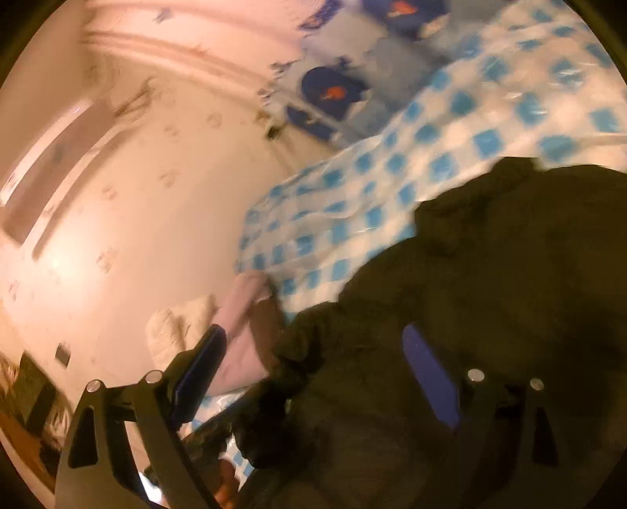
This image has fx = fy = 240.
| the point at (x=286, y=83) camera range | 68.1 cm |
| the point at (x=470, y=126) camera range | 30.8 cm |
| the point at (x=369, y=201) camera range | 55.4 cm |
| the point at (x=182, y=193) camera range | 109.9 cm |
